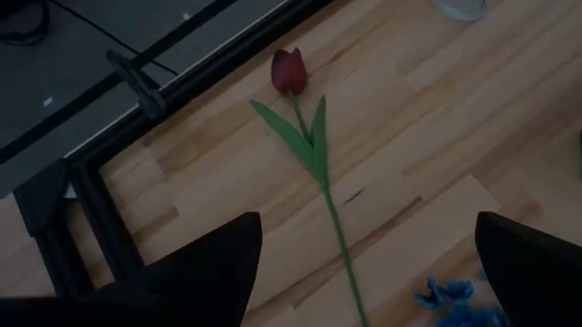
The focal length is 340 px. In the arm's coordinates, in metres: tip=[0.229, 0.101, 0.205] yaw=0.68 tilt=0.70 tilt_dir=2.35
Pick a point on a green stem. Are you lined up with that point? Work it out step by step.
Green stem: pixel (323, 187)
Where the gripper would land if lowered straight down: (371, 269)
Error right in the image ≈ -0.043 m
Error up in the image ≈ 0.077 m
Image right, in the arm's axes = (cos(yaw), sin(yaw)) = (cos(0.68), sin(0.68)) = (0.778, 0.629)
Image up, in the arm's axes = (-sin(yaw), cos(yaw)) = (-0.629, 0.778)
Move = error right · image right + error up · image up = -0.043 · (0.778, 0.629) + 0.077 · (-0.629, 0.778) = (-0.082, 0.033) m
Target = tip + move = (0.229, 0.101) + (-0.082, 0.033) = (0.147, 0.134) m
Distance to move = √((-0.082)² + 0.033²) = 0.088 m
Lined up (within 0.02 m)? 0.088 ≥ 0.02, so no
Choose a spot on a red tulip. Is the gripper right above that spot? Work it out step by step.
Red tulip: pixel (288, 69)
Where the gripper would land if lowered straight down: (371, 269)
Error right in the image ≈ -0.076 m
Error up in the image ≈ 0.194 m
Image right, in the arm's axes = (cos(yaw), sin(yaw)) = (cos(0.68), sin(0.68)) = (0.778, 0.629)
Image up, in the arm's axes = (-sin(yaw), cos(yaw)) = (-0.629, 0.778)
Move = error right · image right + error up · image up = -0.076 · (0.778, 0.629) + 0.194 · (-0.629, 0.778) = (-0.181, 0.103) m
Target = tip + move = (0.229, 0.101) + (-0.181, 0.103) = (0.048, 0.204) m
Distance to move = √((-0.181)² + 0.103²) = 0.208 m
Lined up (within 0.02 m)? 0.208 ≥ 0.02, so no
